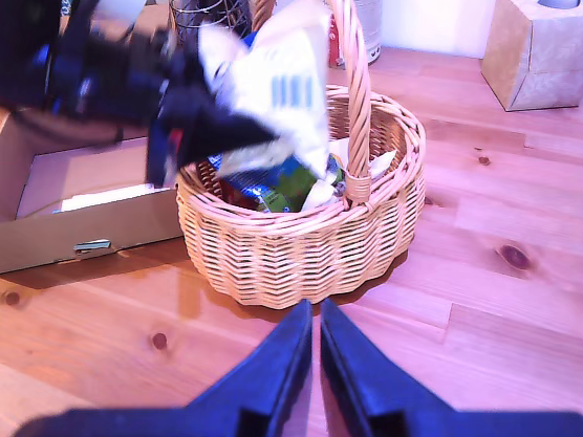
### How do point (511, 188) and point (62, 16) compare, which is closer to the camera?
Point (62, 16).

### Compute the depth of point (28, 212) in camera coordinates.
54 centimetres.

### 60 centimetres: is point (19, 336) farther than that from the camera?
No.

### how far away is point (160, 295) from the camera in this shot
45 centimetres.

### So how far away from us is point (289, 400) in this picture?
9 centimetres.

